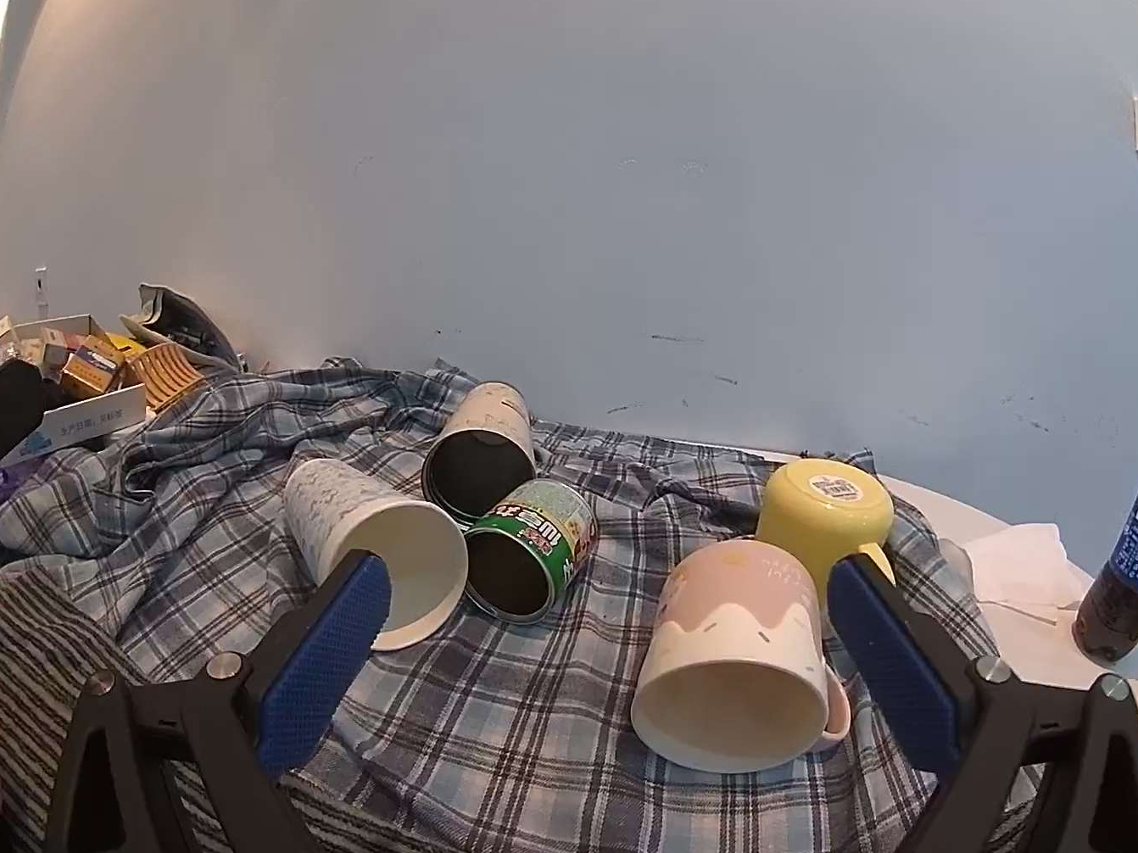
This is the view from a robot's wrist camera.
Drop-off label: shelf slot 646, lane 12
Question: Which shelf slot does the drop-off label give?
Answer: Slot 646

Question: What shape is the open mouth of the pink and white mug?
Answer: Round

Question: I'd like the distance from the camera to the green can @ (531, 547). A rough figure will do.
Answer: about 26 cm

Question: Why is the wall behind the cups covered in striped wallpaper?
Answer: It isn't; the wall is plain with a few dark scuffs.

Question: gripper aperture needed for the green can @ (531, 547)? A rough figure will do.
Answer: about 6 cm

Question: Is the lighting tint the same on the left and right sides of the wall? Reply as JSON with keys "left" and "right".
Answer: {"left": "warmer, pinkish", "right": "cooler, bluish"}

